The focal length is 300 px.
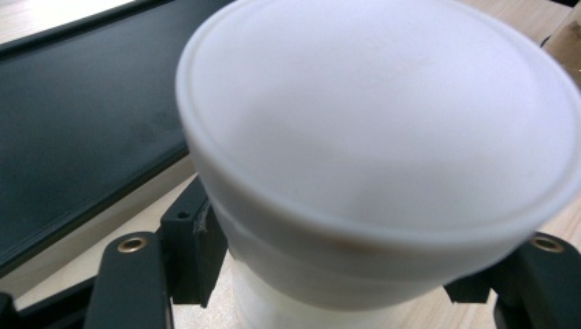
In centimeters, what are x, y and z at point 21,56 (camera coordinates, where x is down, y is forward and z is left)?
(-9.7, 26.5, 24.2)

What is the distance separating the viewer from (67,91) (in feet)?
0.782

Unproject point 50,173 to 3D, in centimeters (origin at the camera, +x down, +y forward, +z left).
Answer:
(0.5, 18.6, 15.2)

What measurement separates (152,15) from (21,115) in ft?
0.572

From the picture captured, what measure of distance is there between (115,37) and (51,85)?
0.083 meters

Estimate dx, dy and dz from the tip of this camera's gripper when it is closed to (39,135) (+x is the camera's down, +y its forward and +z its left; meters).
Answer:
(-0.028, 0.093, 0.186)

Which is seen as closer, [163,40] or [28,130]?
[28,130]

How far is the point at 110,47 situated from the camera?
11.09 inches

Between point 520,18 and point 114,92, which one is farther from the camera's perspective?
point 520,18

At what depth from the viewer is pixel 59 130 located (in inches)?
8.25

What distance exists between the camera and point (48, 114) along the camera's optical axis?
8.65 inches

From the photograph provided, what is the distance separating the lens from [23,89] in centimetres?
23.7

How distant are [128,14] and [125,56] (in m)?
0.084

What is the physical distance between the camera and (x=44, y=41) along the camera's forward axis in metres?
0.281

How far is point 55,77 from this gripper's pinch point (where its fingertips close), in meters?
0.261

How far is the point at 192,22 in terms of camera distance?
0.319 m

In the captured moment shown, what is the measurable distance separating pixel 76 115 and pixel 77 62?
0.252 ft

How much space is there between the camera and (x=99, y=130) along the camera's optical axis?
0.694ft

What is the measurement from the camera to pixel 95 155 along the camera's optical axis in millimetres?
197

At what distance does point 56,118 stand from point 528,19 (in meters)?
0.499

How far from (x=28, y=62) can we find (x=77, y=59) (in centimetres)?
4.0

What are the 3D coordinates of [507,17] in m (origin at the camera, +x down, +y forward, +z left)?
(-0.179, 0.357, -0.263)

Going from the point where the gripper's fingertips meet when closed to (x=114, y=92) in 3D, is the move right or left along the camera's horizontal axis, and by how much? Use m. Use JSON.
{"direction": "left", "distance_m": 0.153}

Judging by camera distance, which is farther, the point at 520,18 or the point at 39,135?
the point at 520,18
